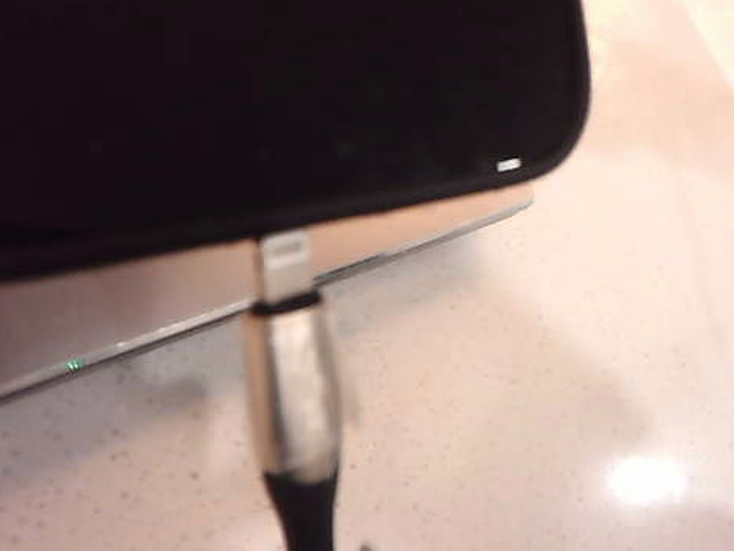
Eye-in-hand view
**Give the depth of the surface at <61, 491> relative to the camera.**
Roughly 15.6 cm.

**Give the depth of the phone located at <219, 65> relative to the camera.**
Roughly 6.4 cm.

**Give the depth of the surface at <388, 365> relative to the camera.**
Roughly 22.0 cm.

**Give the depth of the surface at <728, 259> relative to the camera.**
Roughly 38.5 cm.

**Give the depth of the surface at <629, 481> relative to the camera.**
Roughly 26.2 cm.

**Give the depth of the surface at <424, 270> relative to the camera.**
Roughly 24.6 cm.

